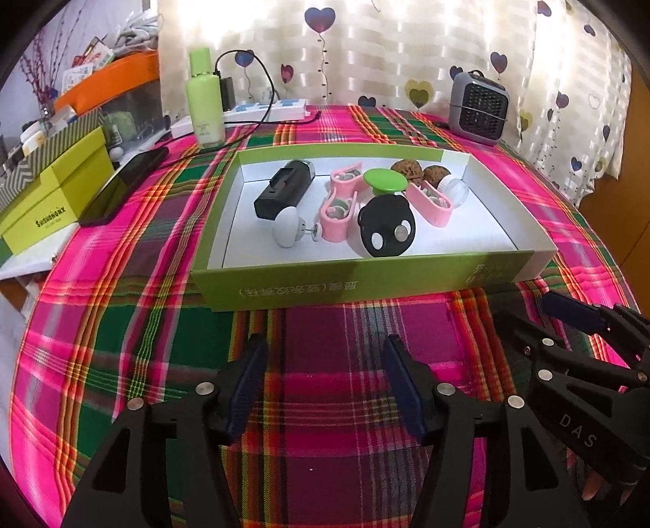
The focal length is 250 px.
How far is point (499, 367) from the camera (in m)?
0.112
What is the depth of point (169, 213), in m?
0.200
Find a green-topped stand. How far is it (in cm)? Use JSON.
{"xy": [384, 180], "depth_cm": 16.9}
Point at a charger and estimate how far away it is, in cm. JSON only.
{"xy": [227, 94], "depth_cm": 32.7}
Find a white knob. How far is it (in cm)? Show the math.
Location: (286, 230)
Edge pixels: (284, 247), (303, 219)
Span in pixels = sqrt((303 - 284)^2 + (247 - 219)^2) = 34 px
Physical span ≈ 2.2 cm
Distance = focal length * physical span / span in pixels = 250 * 2.2 / 34 = 16.2 cm
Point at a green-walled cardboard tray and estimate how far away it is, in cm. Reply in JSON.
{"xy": [365, 281], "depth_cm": 12.3}
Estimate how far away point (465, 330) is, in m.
0.128
